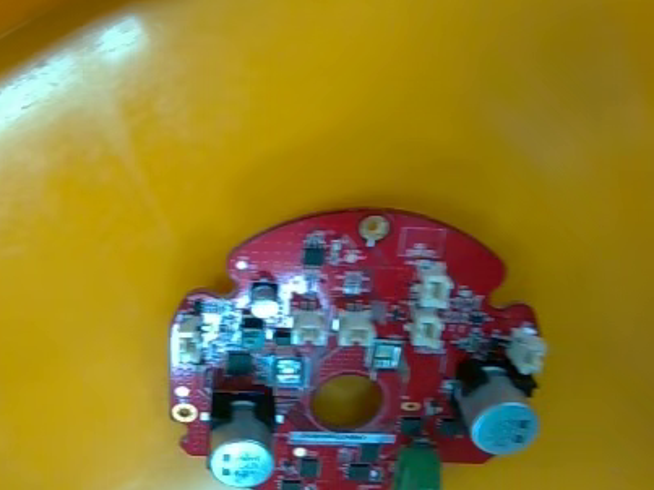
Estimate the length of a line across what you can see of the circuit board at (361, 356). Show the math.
Actual size ≈ 9.1 cm
Edge pixels: (171, 356), (541, 356)
Size in the image = 541 - 171 = 370 px
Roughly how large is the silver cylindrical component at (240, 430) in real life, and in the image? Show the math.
Actual size ≈ 2.0 cm
Edge pixels: (240, 401), (240, 485)
Size in the image = 485 - 401 = 84 px
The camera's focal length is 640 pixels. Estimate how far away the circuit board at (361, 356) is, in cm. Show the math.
Distance = focal length · actual size / size in the image = 640 · 9.1 / 370 = 15.7 cm
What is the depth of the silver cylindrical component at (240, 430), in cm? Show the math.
Distance = focal length · actual size / size in the image = 640 · 2.0 / 84 = 15.2 cm
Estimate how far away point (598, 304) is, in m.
0.166
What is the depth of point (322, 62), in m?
0.147
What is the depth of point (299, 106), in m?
0.150
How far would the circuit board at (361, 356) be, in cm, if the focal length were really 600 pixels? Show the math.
Distance = focal length · actual size / size in the image = 600 · 9.1 / 370 = 14.8 cm
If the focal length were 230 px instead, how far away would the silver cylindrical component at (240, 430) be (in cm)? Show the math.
Distance = focal length · actual size / size in the image = 230 · 2.0 / 84 = 5.5 cm
